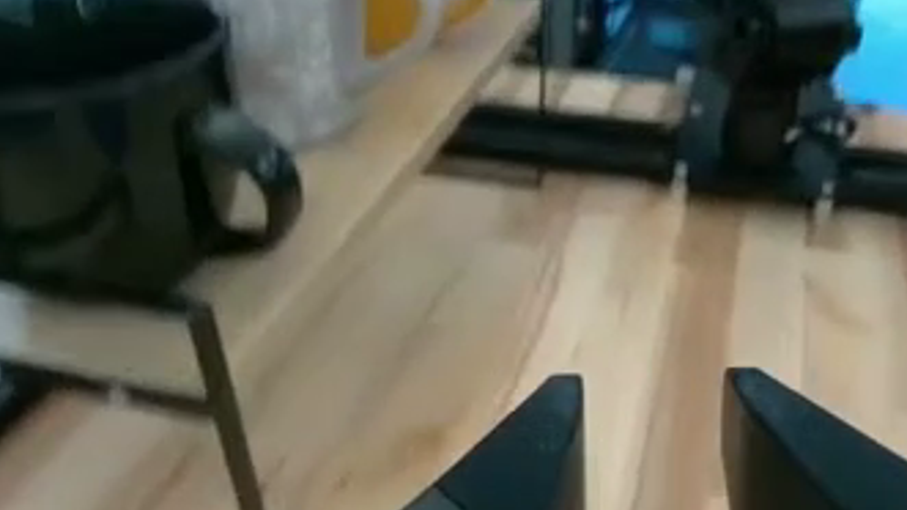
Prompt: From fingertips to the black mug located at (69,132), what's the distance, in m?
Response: 0.22 meters.

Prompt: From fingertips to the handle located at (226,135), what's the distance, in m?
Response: 0.22 meters.

